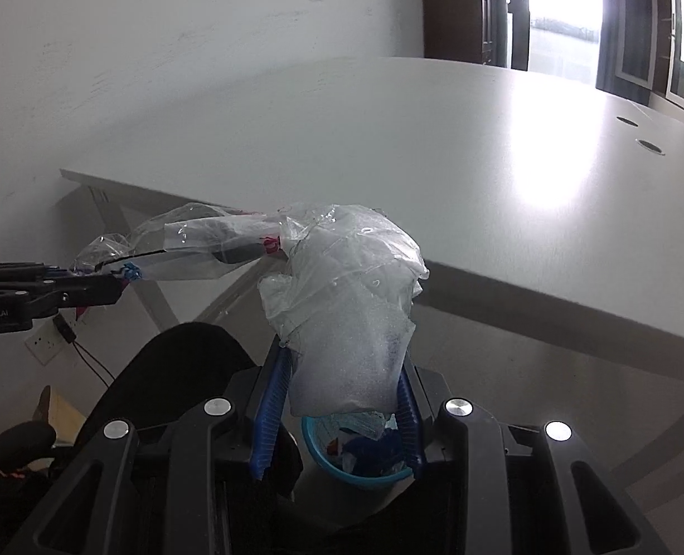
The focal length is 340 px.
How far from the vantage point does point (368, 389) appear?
94 mm

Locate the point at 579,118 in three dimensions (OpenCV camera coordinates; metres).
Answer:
(0.451, -0.293, 0.479)

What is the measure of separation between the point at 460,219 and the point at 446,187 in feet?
0.170

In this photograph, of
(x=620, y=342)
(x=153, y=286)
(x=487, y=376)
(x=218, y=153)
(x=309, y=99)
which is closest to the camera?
(x=620, y=342)

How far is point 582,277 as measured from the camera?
185 mm

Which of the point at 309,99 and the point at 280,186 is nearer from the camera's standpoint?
the point at 280,186

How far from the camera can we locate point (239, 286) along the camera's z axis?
3.954 ft

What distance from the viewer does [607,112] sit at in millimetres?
552

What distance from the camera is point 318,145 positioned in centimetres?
37.5

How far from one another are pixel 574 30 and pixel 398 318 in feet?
12.475

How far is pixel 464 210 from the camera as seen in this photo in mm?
250

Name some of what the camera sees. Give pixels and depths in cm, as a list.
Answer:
- blue basket (355,461): 62.1 cm

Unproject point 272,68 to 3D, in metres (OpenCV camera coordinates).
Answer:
(-0.239, -0.717, 1.005)

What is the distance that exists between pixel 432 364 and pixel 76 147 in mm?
1098

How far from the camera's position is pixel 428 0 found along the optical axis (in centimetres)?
180.5

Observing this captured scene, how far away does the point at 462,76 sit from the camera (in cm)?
74.9

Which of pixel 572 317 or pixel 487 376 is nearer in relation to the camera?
pixel 572 317

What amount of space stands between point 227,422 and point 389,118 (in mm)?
460
